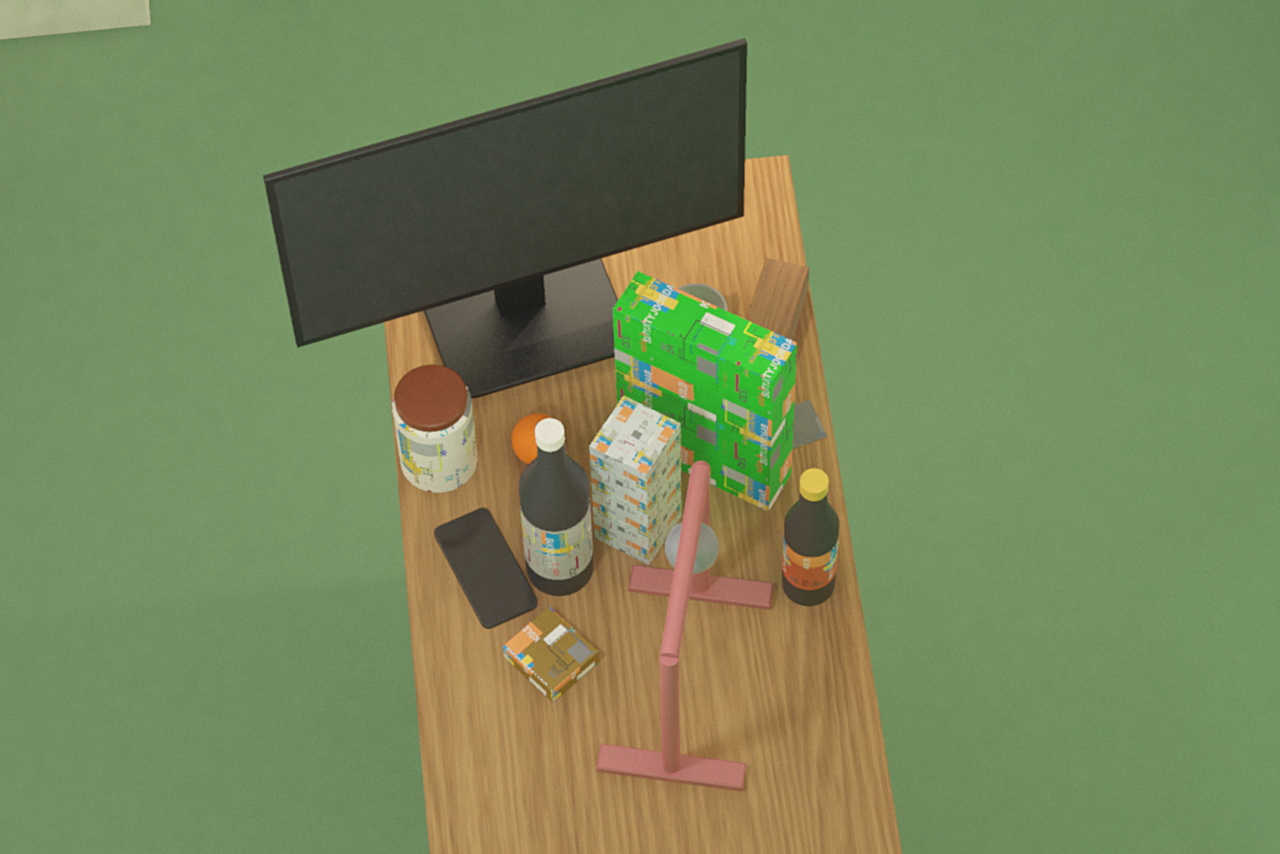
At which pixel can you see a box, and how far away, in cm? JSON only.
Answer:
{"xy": [710, 384], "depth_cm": 366.7}

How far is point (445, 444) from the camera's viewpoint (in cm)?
376.1

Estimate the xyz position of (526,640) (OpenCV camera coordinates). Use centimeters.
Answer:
(-12.5, 23.5, 372.6)

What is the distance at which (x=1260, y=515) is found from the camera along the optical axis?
4.61 m

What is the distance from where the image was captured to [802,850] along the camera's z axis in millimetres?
3626

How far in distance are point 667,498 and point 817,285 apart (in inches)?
44.03

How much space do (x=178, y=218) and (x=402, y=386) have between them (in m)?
1.22

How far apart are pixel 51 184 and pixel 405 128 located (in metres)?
0.52

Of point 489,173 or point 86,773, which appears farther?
point 86,773

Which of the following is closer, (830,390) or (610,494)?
(610,494)

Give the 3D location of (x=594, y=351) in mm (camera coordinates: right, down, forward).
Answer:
(-53, -88, 3938)

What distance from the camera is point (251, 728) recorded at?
175.87 inches

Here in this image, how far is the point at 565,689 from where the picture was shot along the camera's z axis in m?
3.72

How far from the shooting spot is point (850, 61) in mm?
5006

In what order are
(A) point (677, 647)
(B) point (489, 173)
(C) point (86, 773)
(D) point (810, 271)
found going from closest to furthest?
1. (A) point (677, 647)
2. (B) point (489, 173)
3. (C) point (86, 773)
4. (D) point (810, 271)

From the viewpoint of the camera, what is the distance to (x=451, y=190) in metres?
3.69

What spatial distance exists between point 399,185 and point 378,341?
1.13m

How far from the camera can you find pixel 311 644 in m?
4.53
